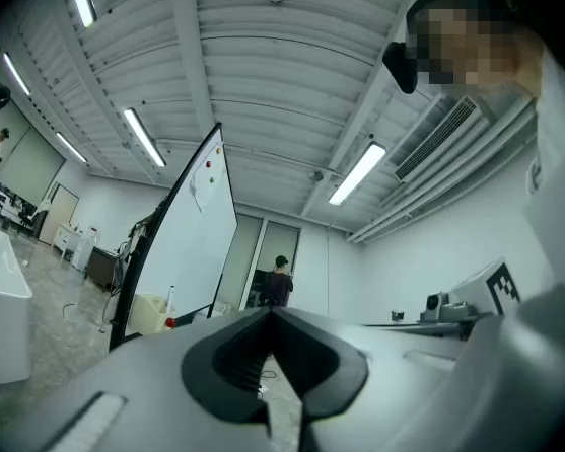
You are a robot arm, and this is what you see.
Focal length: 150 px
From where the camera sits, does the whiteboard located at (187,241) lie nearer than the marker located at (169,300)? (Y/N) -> N
